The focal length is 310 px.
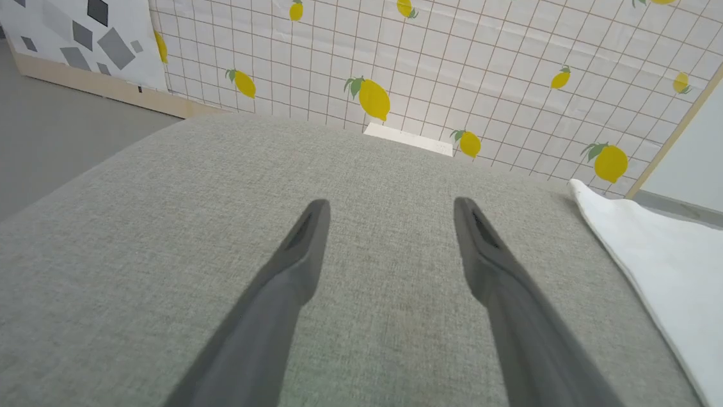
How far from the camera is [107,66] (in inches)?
35.05

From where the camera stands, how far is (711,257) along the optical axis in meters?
0.210

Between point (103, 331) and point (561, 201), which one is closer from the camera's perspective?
point (103, 331)

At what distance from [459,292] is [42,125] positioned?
3.822 ft

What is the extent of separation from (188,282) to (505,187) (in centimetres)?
22.8

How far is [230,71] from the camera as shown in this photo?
2.668 ft

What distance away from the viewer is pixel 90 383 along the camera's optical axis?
0.111 metres

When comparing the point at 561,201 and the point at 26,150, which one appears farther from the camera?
the point at 26,150

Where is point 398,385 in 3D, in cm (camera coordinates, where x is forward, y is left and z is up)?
(11.9, -1.4, -6.8)

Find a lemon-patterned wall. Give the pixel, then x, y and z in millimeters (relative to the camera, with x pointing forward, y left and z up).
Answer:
(418, 44), at (666, -123, 350)

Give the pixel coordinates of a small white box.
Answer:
[409, 139]

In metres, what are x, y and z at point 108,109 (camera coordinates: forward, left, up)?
(0.936, 0.751, 0.279)

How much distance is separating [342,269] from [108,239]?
11.9 centimetres

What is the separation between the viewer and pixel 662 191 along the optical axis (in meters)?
0.902

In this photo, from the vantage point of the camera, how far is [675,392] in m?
0.126

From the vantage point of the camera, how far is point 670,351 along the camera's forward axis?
0.466 feet

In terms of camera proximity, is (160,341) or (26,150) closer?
(160,341)

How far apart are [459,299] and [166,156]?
0.721 ft

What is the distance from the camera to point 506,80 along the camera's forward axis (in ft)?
2.179
